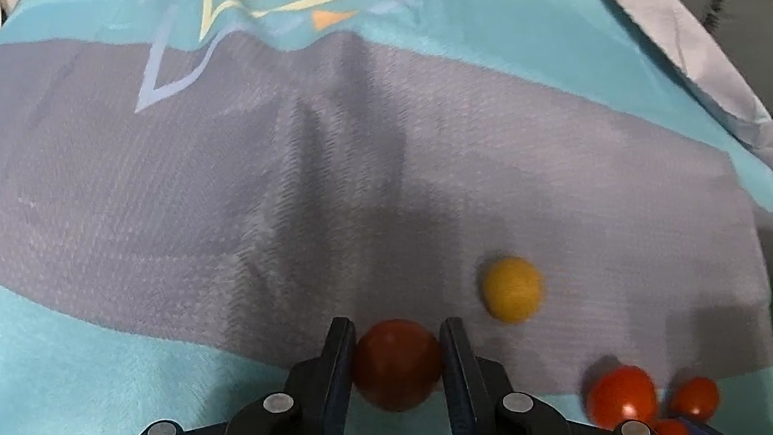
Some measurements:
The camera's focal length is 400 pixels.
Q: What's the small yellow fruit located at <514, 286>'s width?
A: It measures about 2.5 centimeters.
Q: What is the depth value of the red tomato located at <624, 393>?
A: It's about 12.8 centimeters away.
